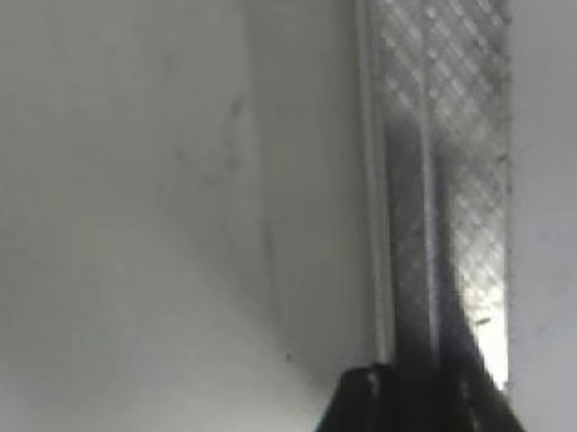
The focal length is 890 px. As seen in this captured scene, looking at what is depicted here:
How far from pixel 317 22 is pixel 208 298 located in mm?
38

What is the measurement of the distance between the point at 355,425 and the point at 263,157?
3.3 cm

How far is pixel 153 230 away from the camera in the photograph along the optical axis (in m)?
0.112

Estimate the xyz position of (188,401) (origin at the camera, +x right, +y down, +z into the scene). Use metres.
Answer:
(-0.013, 0.025, 0.122)

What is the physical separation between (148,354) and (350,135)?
0.039 metres

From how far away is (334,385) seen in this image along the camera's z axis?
12.1 centimetres

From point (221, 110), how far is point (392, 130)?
20 millimetres

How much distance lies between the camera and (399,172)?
104 mm

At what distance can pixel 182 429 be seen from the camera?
0.123m

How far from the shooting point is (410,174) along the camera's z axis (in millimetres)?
104

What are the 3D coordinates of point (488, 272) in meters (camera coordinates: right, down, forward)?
(0.025, 0.007, 0.110)

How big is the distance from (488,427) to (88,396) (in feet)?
0.173

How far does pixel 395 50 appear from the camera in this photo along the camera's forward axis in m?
0.100

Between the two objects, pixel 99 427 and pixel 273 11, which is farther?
pixel 99 427

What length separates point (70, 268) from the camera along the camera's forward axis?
0.371 feet

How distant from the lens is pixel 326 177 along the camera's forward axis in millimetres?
107

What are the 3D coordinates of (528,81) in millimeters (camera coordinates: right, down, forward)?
(28, -16, 103)

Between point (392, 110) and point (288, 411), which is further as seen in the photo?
point (288, 411)

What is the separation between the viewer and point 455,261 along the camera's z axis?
0.108 meters

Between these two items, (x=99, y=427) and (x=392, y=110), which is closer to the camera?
(x=392, y=110)
